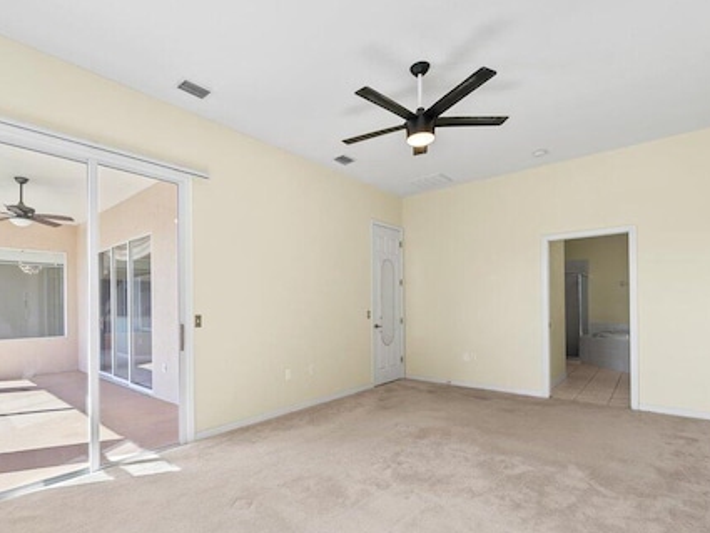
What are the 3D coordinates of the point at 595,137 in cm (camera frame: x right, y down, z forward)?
(252, -134, 490)

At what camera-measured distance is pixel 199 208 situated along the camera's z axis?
3.77 m

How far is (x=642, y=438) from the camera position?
395cm

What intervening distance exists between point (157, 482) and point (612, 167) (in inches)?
227

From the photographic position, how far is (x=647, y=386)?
4.95 metres

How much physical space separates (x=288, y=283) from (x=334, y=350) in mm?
1213

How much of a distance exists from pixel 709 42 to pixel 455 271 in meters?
3.61

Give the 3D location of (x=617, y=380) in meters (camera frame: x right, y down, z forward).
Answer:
(3.94, 1.79, 6.70)

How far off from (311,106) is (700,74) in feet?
10.1

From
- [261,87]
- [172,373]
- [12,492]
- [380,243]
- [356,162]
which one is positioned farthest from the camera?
[380,243]

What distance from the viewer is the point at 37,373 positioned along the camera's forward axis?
11.0 feet

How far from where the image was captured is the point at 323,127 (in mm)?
4276

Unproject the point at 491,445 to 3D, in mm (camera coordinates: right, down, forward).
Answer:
(1169, 1591, 3642)

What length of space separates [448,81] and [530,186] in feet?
9.42

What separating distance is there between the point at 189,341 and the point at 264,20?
102 inches

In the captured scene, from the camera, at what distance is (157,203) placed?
13.7 ft

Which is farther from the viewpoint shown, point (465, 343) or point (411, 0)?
point (465, 343)

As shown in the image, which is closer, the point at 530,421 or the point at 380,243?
the point at 530,421

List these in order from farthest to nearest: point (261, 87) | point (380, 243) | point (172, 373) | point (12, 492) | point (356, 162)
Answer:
point (380, 243), point (356, 162), point (172, 373), point (261, 87), point (12, 492)

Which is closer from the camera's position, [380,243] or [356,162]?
[356,162]

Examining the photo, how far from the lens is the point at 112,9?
2.45 m

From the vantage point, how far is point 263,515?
2.27 m

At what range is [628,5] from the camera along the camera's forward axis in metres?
2.83
